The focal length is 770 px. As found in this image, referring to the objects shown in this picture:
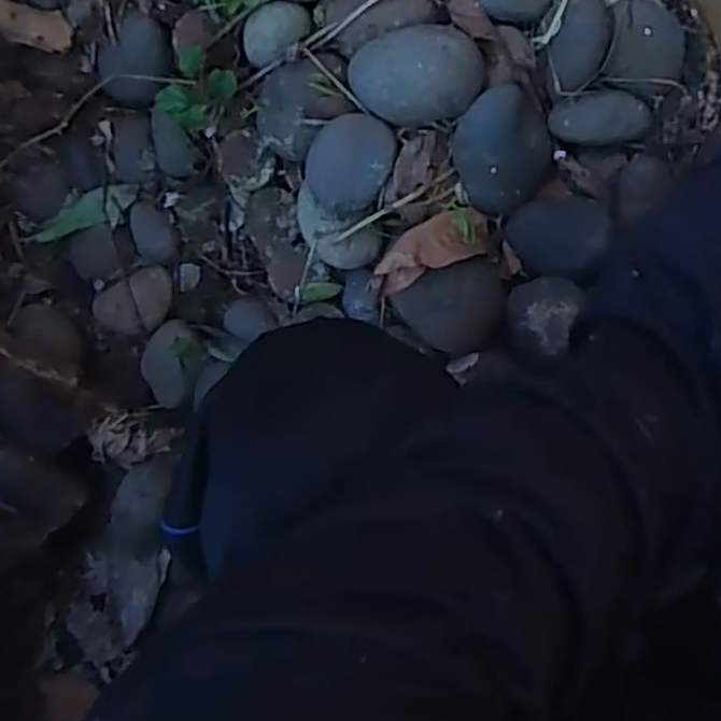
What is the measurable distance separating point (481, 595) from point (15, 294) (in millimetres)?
810

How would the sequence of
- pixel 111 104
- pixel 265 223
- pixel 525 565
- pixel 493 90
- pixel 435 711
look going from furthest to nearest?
1. pixel 111 104
2. pixel 265 223
3. pixel 493 90
4. pixel 525 565
5. pixel 435 711

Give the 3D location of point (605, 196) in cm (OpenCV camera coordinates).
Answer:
(22.0, -14.7, 67.6)

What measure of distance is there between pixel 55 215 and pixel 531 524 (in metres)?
0.782

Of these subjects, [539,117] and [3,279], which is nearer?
[539,117]

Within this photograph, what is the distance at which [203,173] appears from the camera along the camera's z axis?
84.2 cm

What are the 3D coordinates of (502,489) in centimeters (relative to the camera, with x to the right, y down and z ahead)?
(4.9, 4.5, 26.8)

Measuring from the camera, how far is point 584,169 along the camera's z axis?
26.91 inches

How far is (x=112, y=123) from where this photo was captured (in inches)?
33.64

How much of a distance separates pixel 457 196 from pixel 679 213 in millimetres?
356

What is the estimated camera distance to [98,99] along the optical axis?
0.849 m

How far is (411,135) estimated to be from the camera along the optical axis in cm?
68.6

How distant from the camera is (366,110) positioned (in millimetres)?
672

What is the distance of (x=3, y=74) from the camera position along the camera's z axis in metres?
0.817

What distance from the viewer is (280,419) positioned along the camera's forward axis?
0.321 m

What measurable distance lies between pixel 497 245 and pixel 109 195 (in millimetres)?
440

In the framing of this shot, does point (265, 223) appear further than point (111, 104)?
No

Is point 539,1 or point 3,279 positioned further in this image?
point 3,279

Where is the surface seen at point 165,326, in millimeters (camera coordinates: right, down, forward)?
(-216, -38, 863)

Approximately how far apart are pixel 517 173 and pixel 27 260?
57.2 cm

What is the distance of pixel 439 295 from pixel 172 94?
29.1cm

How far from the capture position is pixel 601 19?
62.8cm

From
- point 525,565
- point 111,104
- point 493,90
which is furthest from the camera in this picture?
point 111,104
